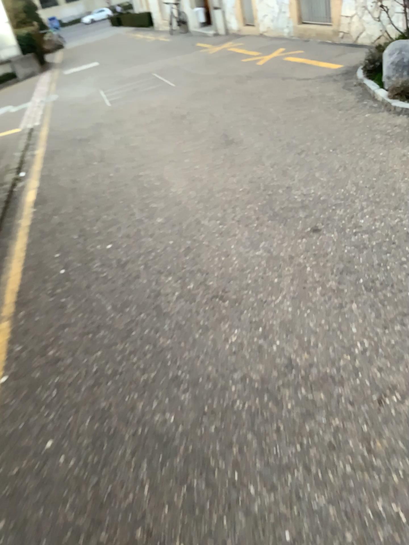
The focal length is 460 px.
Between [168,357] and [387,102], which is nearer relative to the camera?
[168,357]

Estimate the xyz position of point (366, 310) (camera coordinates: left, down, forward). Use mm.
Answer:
(-692, 188, 1938)

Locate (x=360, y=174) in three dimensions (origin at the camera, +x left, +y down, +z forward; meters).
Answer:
(-1.07, -0.63, 3.11)

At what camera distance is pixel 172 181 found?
3.85 meters

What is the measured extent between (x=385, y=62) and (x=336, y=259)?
282 cm

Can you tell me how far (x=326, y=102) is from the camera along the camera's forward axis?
486cm

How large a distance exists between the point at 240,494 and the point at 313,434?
31 centimetres

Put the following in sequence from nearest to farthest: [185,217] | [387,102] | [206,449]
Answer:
1. [206,449]
2. [185,217]
3. [387,102]

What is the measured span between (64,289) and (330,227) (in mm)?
1616

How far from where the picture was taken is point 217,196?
11.0 feet

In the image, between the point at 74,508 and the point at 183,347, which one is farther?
the point at 183,347

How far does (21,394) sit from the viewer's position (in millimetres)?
2035

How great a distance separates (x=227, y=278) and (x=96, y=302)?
2.48 feet

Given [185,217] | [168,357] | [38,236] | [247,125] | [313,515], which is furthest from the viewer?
[247,125]

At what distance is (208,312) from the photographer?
2.20 m

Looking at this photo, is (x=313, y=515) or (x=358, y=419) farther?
(x=358, y=419)

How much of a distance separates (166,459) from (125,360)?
598 mm

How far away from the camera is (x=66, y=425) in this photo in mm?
1817

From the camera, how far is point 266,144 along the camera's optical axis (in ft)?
13.4

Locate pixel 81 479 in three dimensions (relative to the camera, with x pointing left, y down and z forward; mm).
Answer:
(427, 741, 1589)

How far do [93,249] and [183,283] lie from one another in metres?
0.94

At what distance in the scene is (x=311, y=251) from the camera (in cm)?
243

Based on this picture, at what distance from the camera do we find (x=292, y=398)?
1.66 meters
